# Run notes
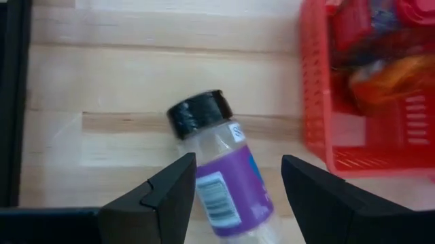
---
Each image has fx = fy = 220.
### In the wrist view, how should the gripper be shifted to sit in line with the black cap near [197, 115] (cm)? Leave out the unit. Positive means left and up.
[2.4, 1.2]

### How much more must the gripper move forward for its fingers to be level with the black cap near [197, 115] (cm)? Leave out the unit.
3.9

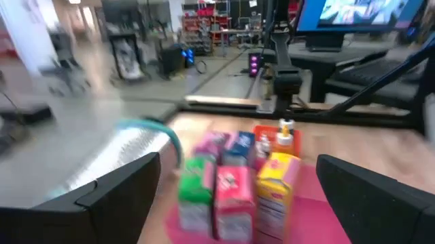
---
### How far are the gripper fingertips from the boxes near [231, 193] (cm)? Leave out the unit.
15.3

